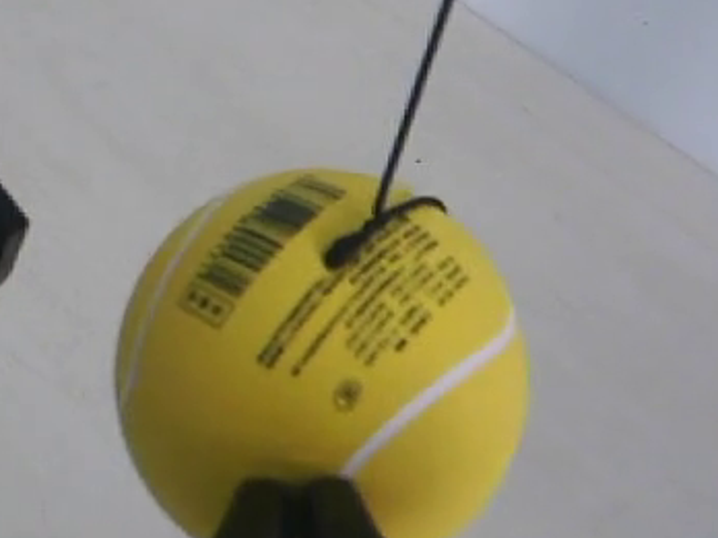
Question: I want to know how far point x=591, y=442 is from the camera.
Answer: ~342 mm

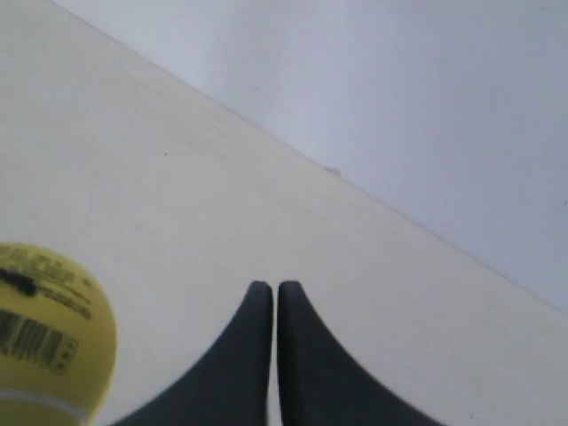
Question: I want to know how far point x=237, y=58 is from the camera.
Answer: ~519 mm

